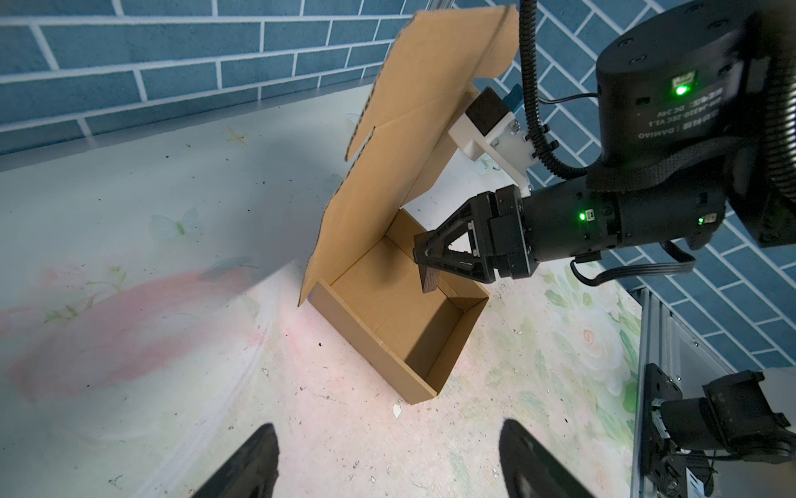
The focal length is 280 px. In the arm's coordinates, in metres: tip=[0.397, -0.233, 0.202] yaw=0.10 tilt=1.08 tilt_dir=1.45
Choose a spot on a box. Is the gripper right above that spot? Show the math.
Box: at (404, 327)
Where the gripper would land: (303, 445)
Gap right in the image ≈ 0.099 m
Gap up in the image ≈ 0.114 m
Image right, in the arm's axes = (cos(yaw), sin(yaw)) = (cos(0.10), sin(0.10)) = (0.995, 0.100)
Image up, in the arm's axes = (-sin(yaw), cos(yaw)) = (-0.100, 0.995)
Move = gap right × image right + gap up × image up = 0.099 × (0.995, 0.100) + 0.114 × (-0.100, 0.995) = (0.087, 0.123) m
Target = tip + move = (0.397, -0.233) + (0.087, 0.123) = (0.484, -0.110) m
Length of the move = √(0.087² + 0.123²) = 0.151 m
Lined up (within 0.02 m)? 0.151 ≥ 0.02, so no
